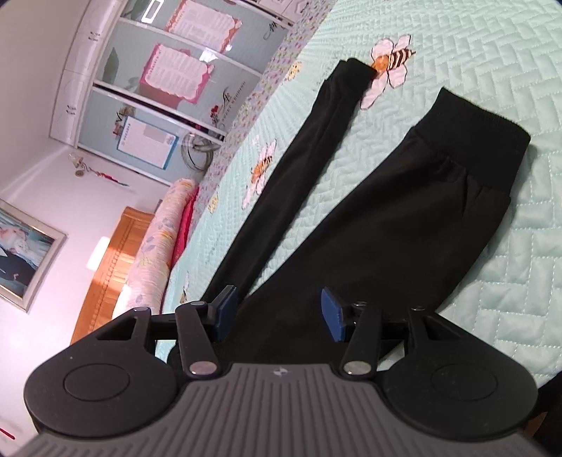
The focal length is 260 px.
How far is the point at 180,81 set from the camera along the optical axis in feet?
6.607

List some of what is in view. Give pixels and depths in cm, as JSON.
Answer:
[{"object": "black trousers", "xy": [404, 225], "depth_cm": 18.5}, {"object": "bed", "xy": [492, 281], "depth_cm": 11.6}]

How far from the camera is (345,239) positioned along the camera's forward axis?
245 mm

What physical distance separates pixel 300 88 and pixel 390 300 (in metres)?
0.568

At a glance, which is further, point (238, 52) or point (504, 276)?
point (238, 52)

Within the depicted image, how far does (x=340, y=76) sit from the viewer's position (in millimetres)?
331

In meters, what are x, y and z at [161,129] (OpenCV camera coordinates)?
(-1.199, -0.995, 2.280)

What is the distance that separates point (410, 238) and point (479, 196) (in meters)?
0.062

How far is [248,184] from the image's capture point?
645 millimetres

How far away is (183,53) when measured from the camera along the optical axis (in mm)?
1854

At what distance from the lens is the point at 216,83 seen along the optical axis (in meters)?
2.094

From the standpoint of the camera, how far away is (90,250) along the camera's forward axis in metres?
1.576

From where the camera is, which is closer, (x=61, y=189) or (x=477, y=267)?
(x=477, y=267)

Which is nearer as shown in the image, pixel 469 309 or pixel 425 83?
pixel 469 309

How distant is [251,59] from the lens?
6.581ft

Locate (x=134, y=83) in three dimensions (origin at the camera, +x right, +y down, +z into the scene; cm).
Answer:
(-140.9, -139.4, 192.7)

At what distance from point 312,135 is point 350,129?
0.076 metres

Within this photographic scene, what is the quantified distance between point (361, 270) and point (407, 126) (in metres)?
0.148
